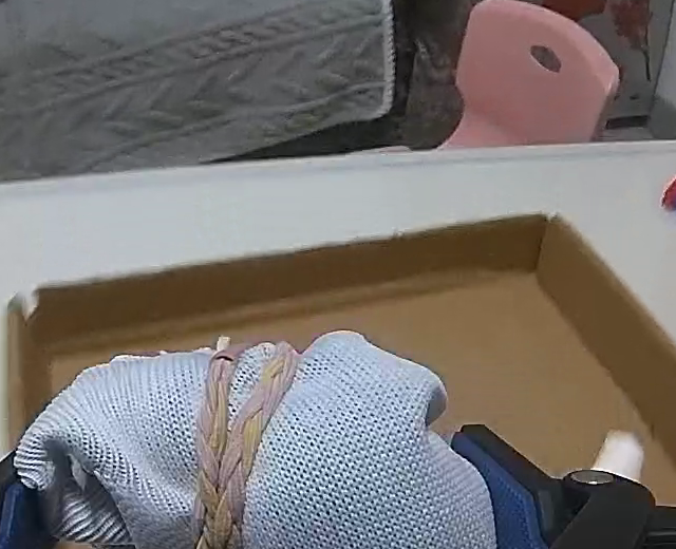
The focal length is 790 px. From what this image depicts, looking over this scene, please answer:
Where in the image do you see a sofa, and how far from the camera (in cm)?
(68, 15), 110.1 cm

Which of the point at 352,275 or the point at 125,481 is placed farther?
the point at 352,275

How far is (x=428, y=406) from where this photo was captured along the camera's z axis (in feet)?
0.40

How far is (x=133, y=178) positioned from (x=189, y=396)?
1.617 feet

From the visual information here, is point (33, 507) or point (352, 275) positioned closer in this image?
point (33, 507)

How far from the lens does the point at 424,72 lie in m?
1.28

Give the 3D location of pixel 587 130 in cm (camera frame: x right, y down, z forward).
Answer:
(28.3, -16.0, 85.3)

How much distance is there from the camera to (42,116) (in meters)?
1.14

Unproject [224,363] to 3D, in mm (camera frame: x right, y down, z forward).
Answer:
(-17, 14, 121)

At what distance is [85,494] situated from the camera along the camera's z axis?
11.5 cm

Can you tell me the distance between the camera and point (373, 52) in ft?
3.98

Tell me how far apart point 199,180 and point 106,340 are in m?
0.19

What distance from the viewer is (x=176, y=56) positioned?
1140 millimetres

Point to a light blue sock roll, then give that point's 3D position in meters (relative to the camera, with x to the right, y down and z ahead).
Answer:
(268,479), at (-0.010, 0.029, 0.109)

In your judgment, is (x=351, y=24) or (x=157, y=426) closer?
(x=157, y=426)

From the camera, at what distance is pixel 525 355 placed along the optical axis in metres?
0.45

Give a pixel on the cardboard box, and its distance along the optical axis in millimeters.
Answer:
[649,321], 404 millimeters

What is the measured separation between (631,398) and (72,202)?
401 millimetres

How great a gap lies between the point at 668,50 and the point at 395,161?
1277 mm

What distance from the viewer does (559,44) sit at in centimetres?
90.8
